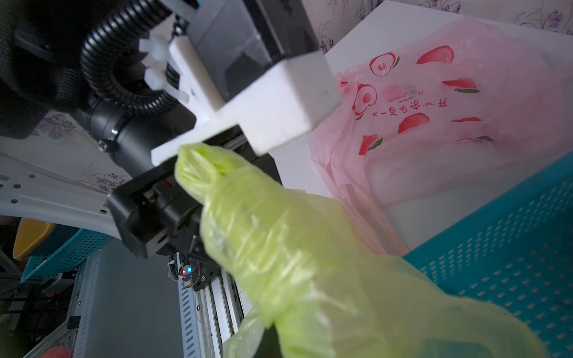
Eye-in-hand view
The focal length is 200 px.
the surface at 53,151 range from camera: 51.7 cm.
the surface at 329,45 depth (from camera): 66.3 cm.
depth to the surface at 421,157: 34.5 cm.
farther from lens, the surface at 491,221 or the surface at 149,315: The surface at 149,315.
the surface at 402,57 distance to camera: 42.1 cm.
